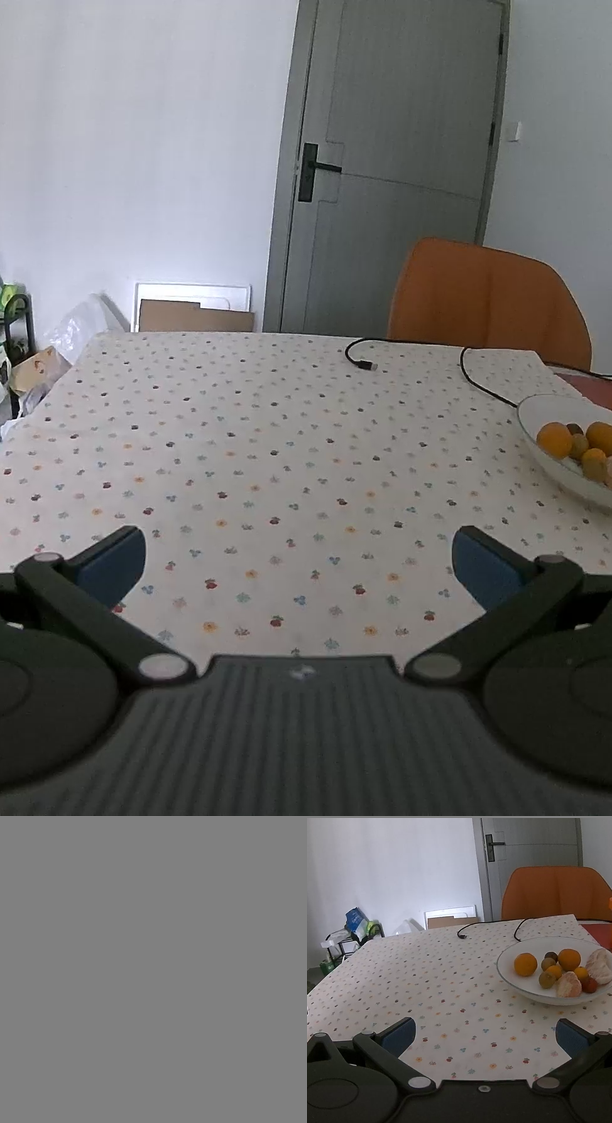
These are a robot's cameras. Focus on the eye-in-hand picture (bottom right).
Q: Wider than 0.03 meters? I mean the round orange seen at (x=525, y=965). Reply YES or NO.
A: YES.
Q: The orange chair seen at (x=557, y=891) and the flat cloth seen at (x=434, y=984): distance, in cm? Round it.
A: It comes to 66 centimeters.
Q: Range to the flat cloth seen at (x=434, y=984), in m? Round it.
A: Estimated at 0.40 meters.
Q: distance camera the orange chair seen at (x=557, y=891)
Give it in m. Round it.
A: Maybe 0.82 meters.
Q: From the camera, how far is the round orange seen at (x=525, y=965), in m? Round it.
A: The round orange seen at (x=525, y=965) sits about 0.36 meters away.
